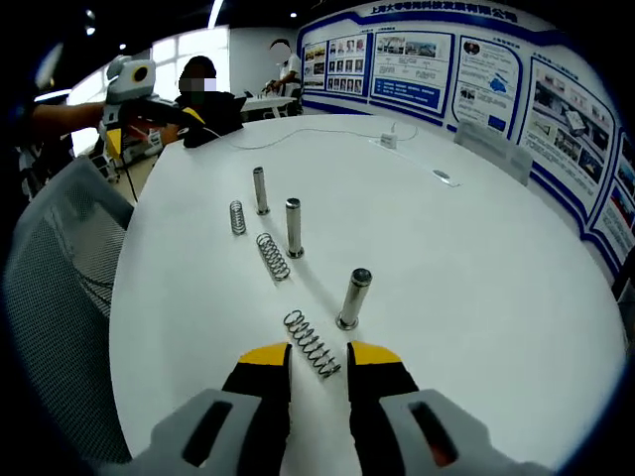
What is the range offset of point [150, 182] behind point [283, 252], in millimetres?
127
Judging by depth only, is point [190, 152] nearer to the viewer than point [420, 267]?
No
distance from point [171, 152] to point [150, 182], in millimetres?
241
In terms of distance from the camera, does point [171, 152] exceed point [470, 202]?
Yes
